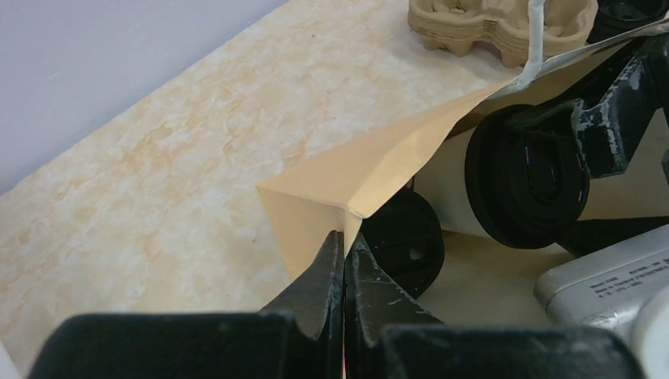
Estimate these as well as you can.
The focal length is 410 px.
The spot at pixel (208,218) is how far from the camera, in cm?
around 47.7 centimeters

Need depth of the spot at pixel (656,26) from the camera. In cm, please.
around 16.2 centimeters

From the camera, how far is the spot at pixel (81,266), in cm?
around 46.8 centimeters

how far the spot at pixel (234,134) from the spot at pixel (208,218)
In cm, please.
around 12.3 centimeters

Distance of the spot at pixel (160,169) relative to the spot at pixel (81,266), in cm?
around 14.2 centimeters

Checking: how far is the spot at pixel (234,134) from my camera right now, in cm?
around 53.8 centimeters

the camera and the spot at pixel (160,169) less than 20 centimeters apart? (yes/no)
no

